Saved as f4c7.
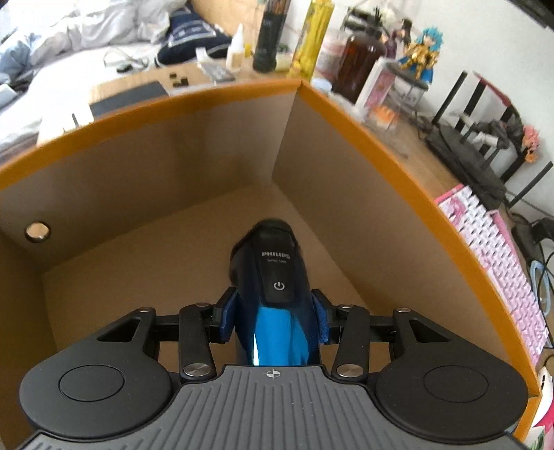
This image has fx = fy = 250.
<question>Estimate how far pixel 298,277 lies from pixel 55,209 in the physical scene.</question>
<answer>16.2 cm</answer>
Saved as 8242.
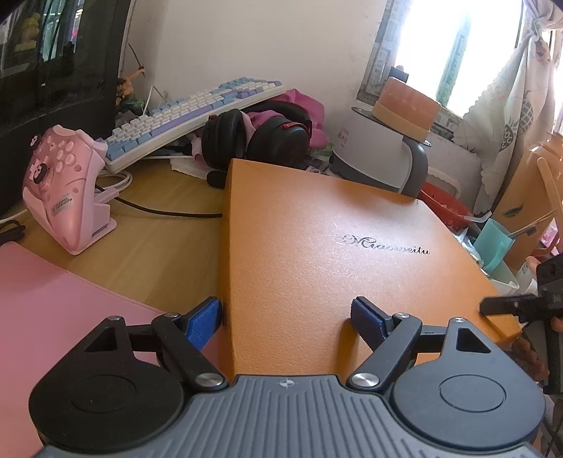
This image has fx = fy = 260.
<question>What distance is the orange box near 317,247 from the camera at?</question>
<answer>19.1 cm</answer>
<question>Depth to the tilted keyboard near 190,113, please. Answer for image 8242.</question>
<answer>36.2 cm</answer>
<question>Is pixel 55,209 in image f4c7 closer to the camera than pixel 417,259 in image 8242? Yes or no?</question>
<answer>Yes</answer>
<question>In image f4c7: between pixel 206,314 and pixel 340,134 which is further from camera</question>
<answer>Pixel 340,134</answer>
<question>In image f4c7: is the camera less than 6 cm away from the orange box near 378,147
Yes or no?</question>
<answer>No</answer>
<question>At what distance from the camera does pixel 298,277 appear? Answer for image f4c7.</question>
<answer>11.9 cm</answer>
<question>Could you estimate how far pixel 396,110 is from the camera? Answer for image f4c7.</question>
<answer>39.2 cm</answer>
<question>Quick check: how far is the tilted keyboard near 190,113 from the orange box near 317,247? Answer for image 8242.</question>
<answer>32.0 cm</answer>
